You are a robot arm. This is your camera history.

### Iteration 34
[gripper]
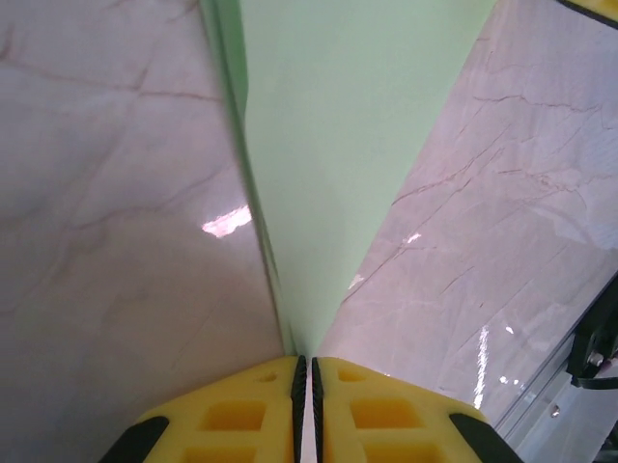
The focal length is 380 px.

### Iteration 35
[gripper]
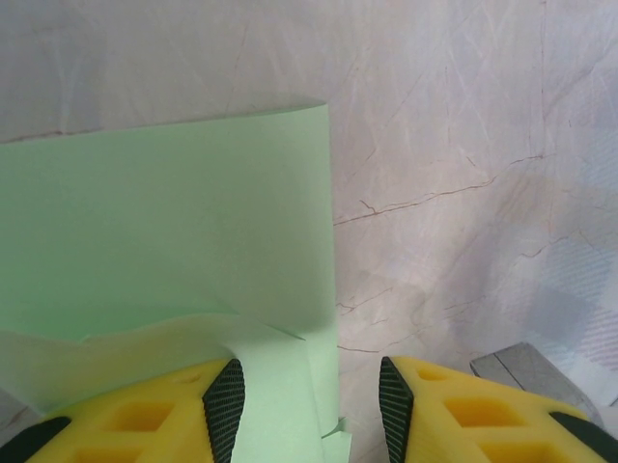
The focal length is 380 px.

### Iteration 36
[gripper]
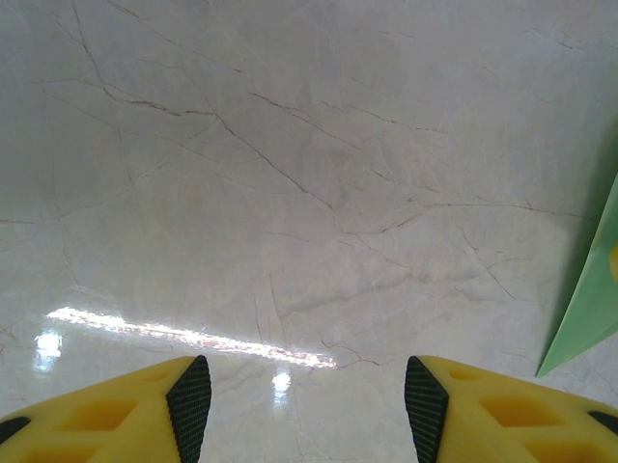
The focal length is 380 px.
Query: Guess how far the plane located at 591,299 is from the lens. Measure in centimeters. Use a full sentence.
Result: The estimated depth of the plane located at 591,299 from the camera is 23.2 centimeters.
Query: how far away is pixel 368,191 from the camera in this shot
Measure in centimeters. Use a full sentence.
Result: From the viewpoint of this photo, pixel 368,191 is 16.4 centimeters away.
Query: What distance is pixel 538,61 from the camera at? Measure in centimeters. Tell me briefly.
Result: Pixel 538,61 has a depth from the camera of 17.9 centimeters.
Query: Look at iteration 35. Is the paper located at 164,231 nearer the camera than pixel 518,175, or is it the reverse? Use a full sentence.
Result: From the camera's viewpoint, the closer of the paper located at 164,231 and pixel 518,175 is the paper located at 164,231.
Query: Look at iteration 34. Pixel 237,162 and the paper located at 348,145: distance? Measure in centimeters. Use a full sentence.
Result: Taking depth into account, pixel 237,162 and the paper located at 348,145 are 2.7 centimeters apart.
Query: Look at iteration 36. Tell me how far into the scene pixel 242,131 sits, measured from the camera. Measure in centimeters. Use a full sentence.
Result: From where the picture was taken, pixel 242,131 is about 14.1 centimeters away.
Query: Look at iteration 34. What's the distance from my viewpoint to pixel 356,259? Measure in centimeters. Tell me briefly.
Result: Measured from the camera, pixel 356,259 is 9.4 centimeters away.
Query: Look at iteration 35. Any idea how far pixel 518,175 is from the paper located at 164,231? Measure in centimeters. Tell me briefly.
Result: Straight-line distance, pixel 518,175 to the paper located at 164,231: 13.7 centimeters.
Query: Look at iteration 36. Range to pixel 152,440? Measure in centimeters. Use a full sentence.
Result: Relative to the camera, pixel 152,440 sits at a depth of 6.2 centimeters.
